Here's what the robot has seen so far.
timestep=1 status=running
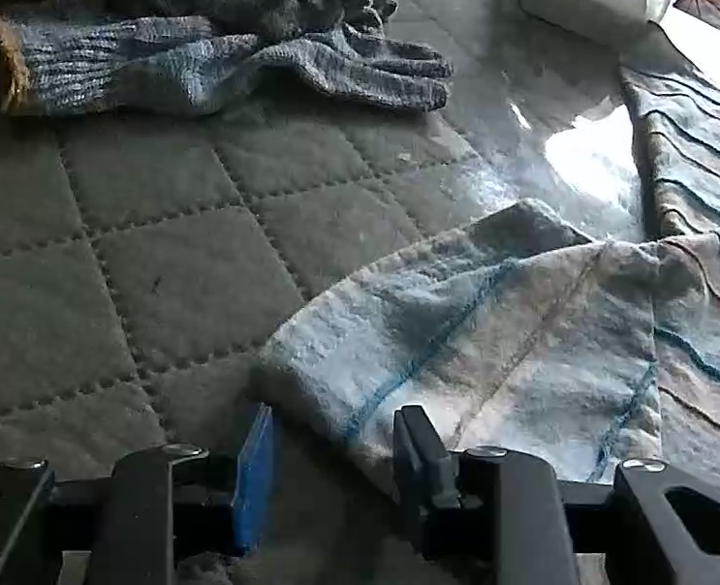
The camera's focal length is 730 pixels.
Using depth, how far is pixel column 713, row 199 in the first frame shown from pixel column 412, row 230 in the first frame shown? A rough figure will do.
18 centimetres
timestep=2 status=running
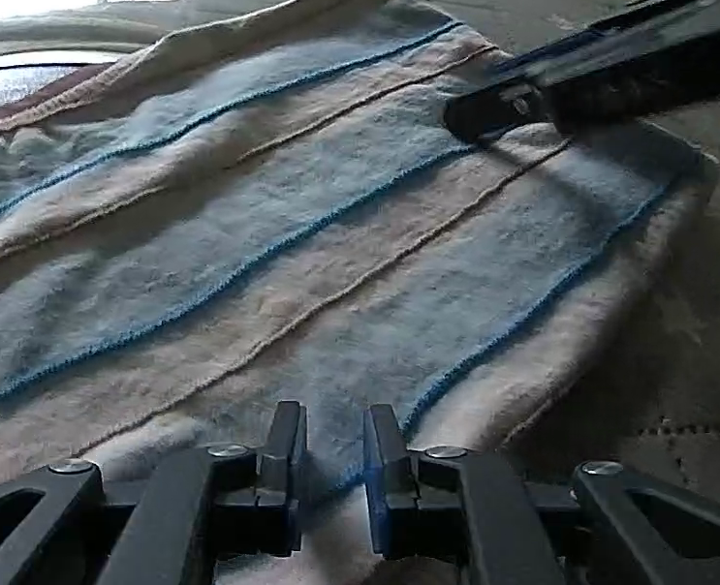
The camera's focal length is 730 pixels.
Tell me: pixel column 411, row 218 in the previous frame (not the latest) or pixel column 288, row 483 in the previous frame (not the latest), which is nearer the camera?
pixel column 288, row 483 in the previous frame (not the latest)
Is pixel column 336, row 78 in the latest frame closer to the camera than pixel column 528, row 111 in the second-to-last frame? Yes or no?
yes
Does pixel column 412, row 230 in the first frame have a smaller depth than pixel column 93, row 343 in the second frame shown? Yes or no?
no
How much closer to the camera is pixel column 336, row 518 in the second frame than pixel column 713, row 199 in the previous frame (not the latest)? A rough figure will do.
17 centimetres
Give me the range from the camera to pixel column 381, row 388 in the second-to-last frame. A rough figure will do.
19 centimetres
